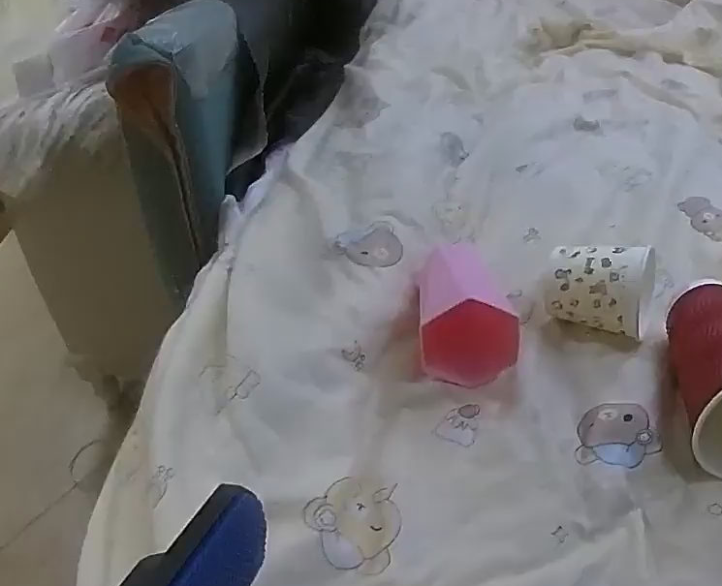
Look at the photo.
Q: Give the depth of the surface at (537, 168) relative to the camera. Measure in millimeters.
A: 575 millimeters
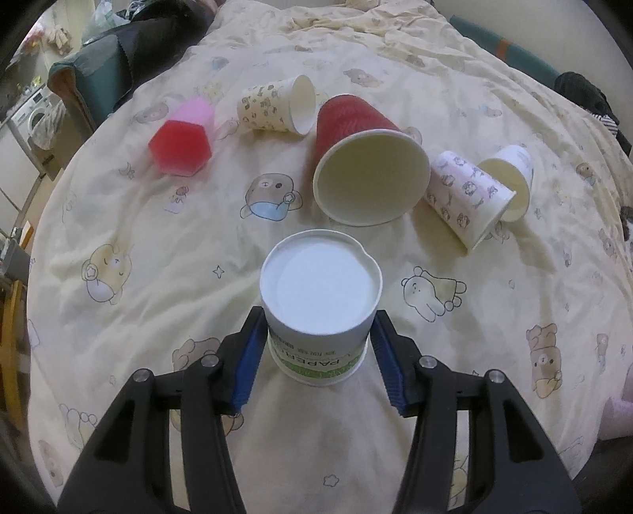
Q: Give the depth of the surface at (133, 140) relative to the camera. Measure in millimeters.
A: 200 millimeters
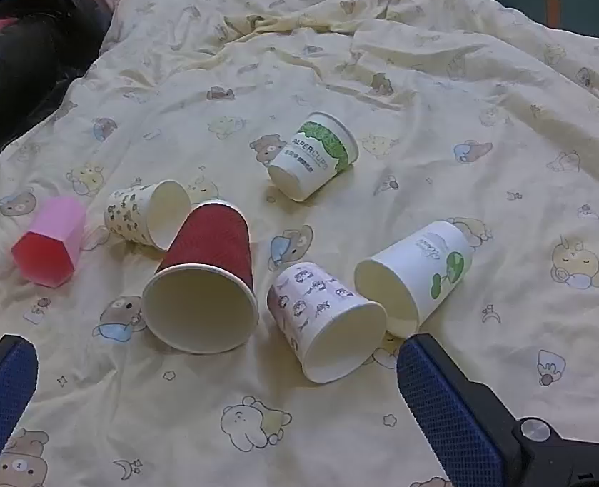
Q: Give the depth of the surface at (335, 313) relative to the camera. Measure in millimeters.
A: 279 millimeters
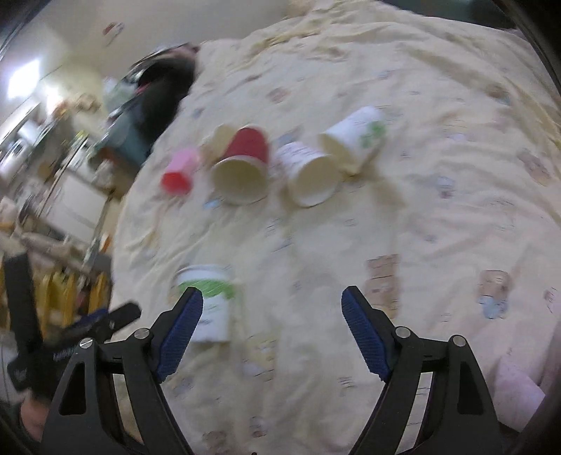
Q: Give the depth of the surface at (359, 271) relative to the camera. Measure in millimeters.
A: 212 millimeters
